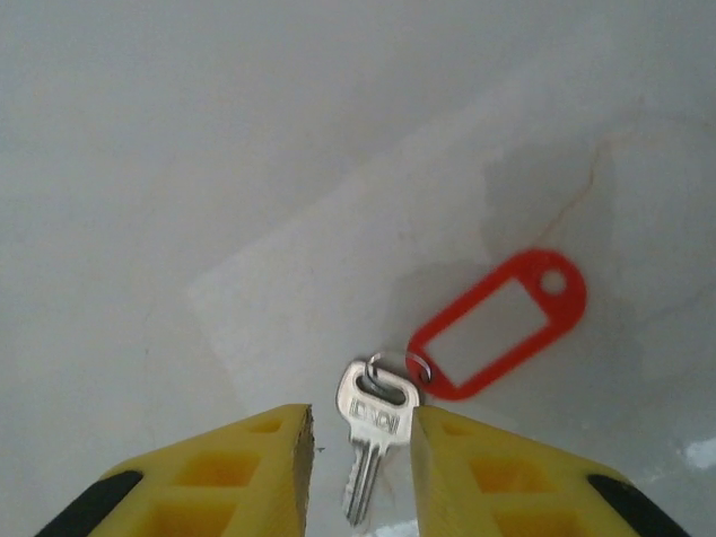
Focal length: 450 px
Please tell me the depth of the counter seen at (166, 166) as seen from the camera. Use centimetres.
14.1

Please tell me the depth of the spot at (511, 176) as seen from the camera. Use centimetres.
10.5

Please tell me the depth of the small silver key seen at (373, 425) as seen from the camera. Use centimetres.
12.8

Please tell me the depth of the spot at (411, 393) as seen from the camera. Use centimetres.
12.2

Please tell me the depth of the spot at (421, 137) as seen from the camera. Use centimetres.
11.1

